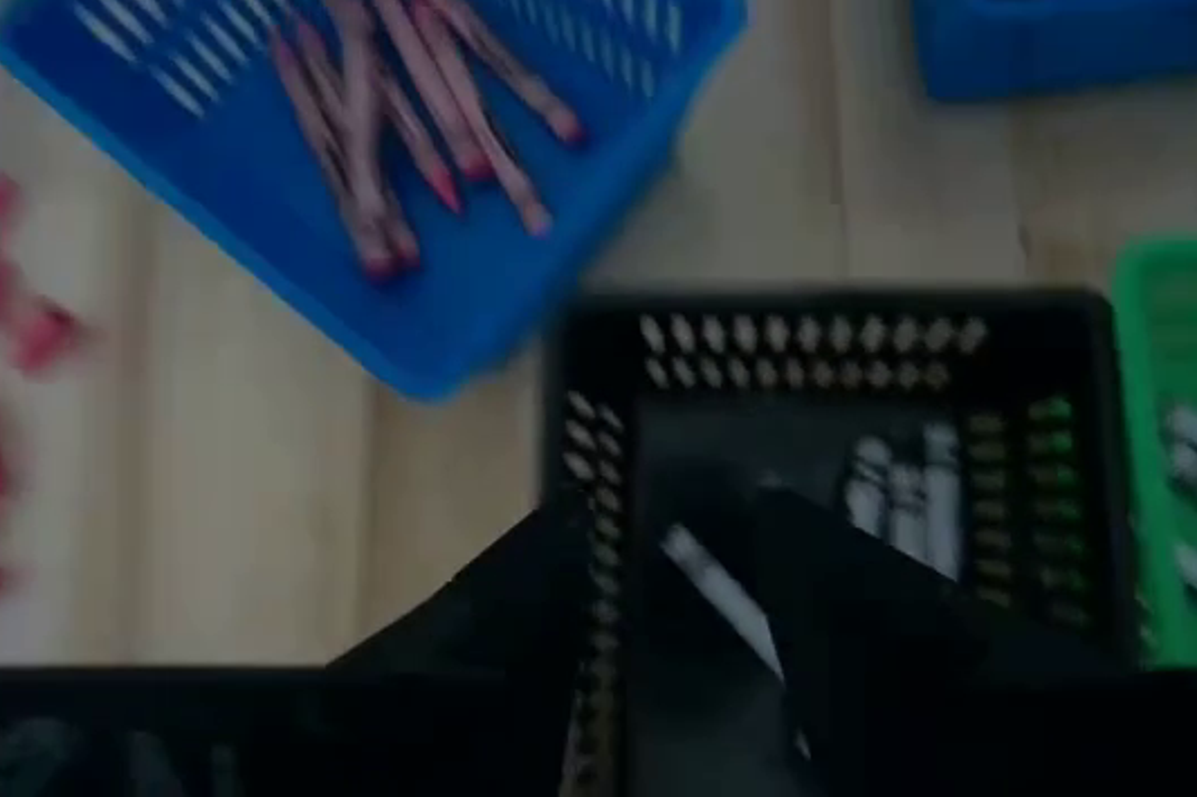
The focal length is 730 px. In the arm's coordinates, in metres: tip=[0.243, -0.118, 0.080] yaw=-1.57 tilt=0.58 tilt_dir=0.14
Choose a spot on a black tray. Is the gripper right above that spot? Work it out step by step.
Black tray: pixel (838, 346)
Where the gripper would land: (685, 541)
Gap right in the image ≈ 0.035 m
Gap up in the image ≈ 0.041 m
Image right, in the arm's axes = (cos(yaw), sin(yaw)) = (cos(-1.57), sin(-1.57)) = (0.001, -1.000)
Image up, in the arm's axes = (-sin(yaw), cos(yaw)) = (1.000, 0.001)
Move = gap right × image right + gap up × image up = 0.035 × (0.001, -1.000) + 0.041 × (1.000, 0.001) = (0.041, -0.035) m
Target = tip + move = (0.243, -0.118) + (0.041, -0.035) = (0.284, -0.153) m
Distance to move = √(0.041² + (-0.035)²) = 0.054 m
Lined up (within 0.02 m)? 0.054 ≥ 0.02, so no
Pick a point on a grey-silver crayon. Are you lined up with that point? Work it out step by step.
Grey-silver crayon: pixel (726, 596)
Where the gripper would land: (685, 541)
Gap right in the image ≈ 0.010 m
Gap up in the image ≈ -0.014 m
Image right, in the arm's axes = (cos(yaw), sin(yaw)) = (cos(-1.57), sin(-1.57)) = (0.001, -1.000)
Image up, in the arm's axes = (-sin(yaw), cos(yaw)) = (1.000, 0.001)
Move = gap right × image right + gap up × image up = 0.010 × (0.001, -1.000) + (-0.014) × (1.000, 0.001) = (-0.014, -0.010) m
Target = tip + move = (0.243, -0.118) + (-0.014, -0.010) = (0.229, -0.128) m
Distance to move = √((-0.014)² + (-0.010)²) = 0.017 m
Lined up (within 0.02 m)? 0.017 < 0.02, so yes
